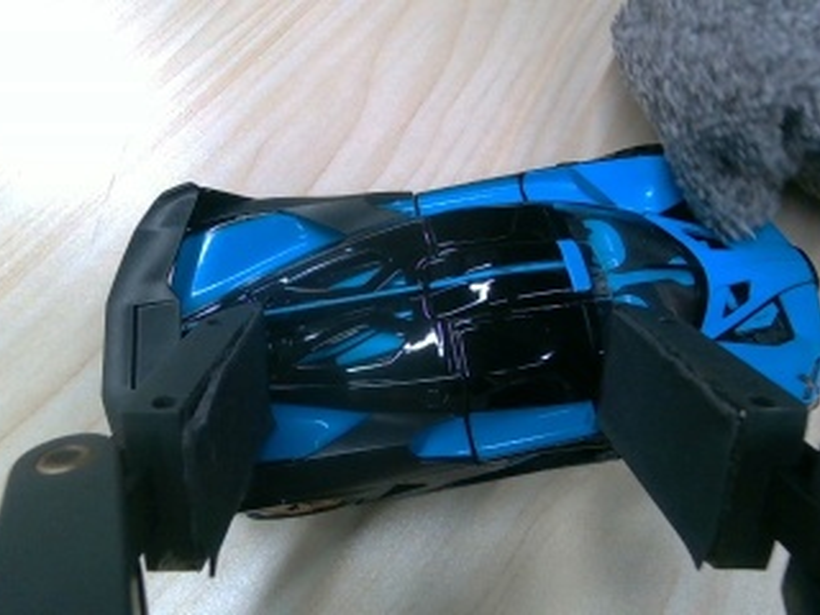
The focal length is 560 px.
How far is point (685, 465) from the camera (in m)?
0.071
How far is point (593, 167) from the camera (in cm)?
12.9
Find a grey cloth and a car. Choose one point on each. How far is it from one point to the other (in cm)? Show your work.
Grey cloth: at (775, 83), depth ≈ 12.3 cm
Car: at (436, 295), depth ≈ 10.9 cm
Gap in the image plane ≈ 9.1 cm
Depth gap = 12.3 − 10.9 = 1.4 cm
Total distance = √(gap in the image plane² + depth gap²) = √(9.1² + 1.4²) = 9.2 cm
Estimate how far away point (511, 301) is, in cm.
10.8
